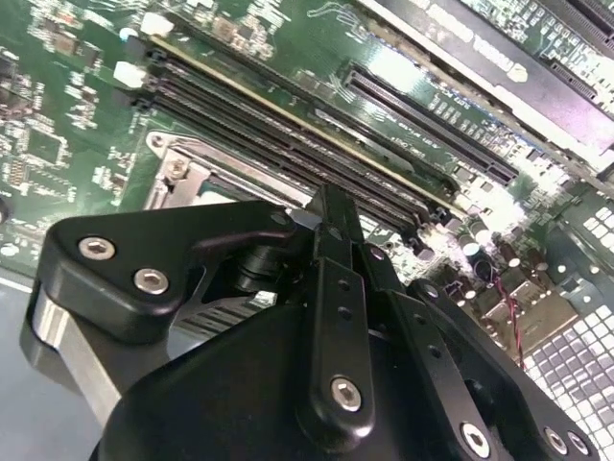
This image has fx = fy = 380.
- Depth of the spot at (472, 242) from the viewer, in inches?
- about 7.6 inches
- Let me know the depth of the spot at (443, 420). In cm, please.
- about 6.6 centimetres
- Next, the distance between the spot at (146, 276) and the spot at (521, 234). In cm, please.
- about 19.5 centimetres
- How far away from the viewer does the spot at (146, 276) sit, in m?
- about 0.071 metres
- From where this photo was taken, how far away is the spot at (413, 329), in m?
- about 0.087 metres
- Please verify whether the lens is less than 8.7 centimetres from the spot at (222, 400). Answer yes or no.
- yes
